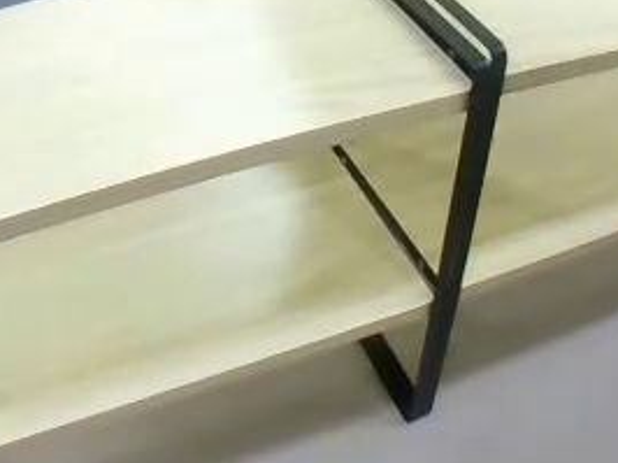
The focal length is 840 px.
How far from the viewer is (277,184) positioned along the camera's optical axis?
0.667 metres

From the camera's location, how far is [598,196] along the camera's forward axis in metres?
0.661

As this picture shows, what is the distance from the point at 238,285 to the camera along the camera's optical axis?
595mm

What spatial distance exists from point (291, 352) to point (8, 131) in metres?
0.239

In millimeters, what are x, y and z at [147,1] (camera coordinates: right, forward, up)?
(-99, 515, 147)

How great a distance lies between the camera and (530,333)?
2.513ft

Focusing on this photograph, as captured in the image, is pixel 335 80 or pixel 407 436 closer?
pixel 335 80

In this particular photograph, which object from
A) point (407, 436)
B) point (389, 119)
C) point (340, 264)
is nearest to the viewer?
point (389, 119)

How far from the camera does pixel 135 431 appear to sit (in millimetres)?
687

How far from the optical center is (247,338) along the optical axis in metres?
0.562

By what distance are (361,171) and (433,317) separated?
0.143 m

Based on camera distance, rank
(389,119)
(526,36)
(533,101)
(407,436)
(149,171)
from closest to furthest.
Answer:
(149,171)
(389,119)
(526,36)
(407,436)
(533,101)

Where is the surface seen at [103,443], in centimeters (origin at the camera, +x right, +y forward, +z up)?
(-17.2, 67.9, -17.7)

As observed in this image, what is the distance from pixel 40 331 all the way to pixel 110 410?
3.38 inches

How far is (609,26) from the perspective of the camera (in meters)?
0.508

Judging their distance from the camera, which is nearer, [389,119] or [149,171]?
[149,171]

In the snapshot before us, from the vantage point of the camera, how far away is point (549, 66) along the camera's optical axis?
476 millimetres

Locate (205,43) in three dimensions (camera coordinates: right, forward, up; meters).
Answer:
(-0.058, 0.482, 0.110)

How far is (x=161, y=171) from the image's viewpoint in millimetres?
407

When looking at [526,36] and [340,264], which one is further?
[340,264]

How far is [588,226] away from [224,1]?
326mm

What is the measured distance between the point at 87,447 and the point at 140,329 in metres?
0.172

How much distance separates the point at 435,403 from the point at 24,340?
352 millimetres
